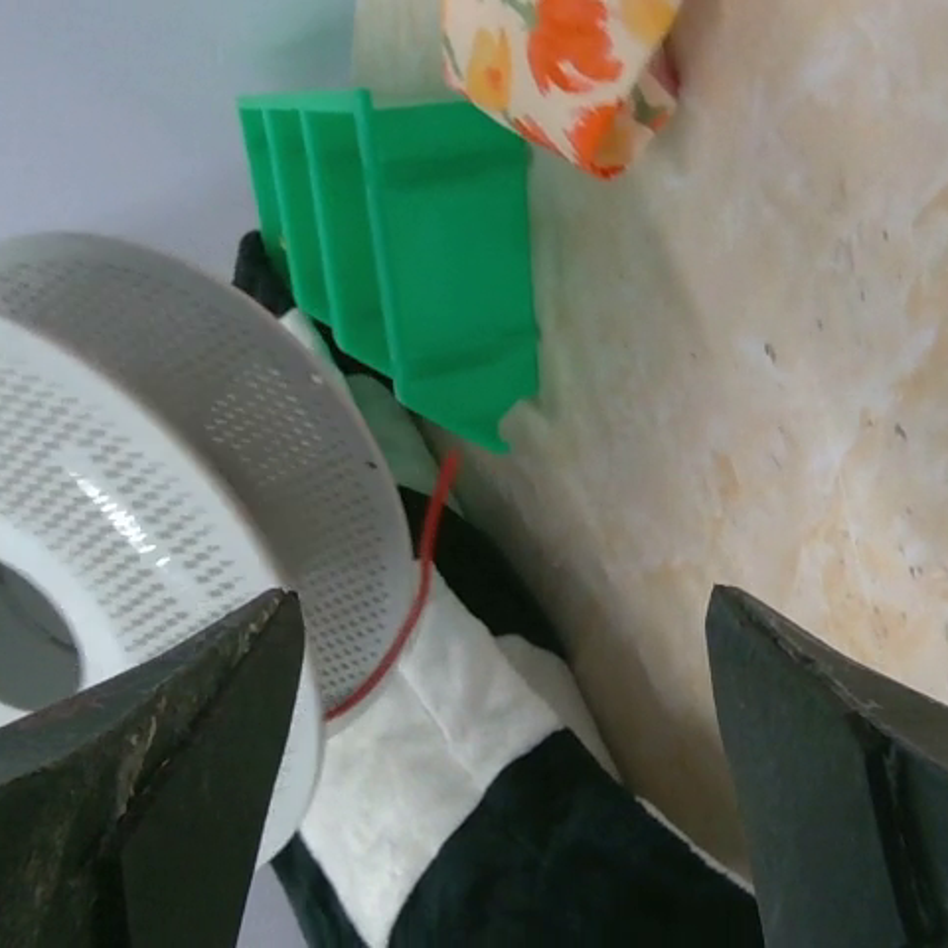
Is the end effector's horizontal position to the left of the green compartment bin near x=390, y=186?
No.
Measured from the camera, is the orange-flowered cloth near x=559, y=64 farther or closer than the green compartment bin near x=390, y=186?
Closer.
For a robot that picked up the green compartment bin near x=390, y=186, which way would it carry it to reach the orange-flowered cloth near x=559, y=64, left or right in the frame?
Right.
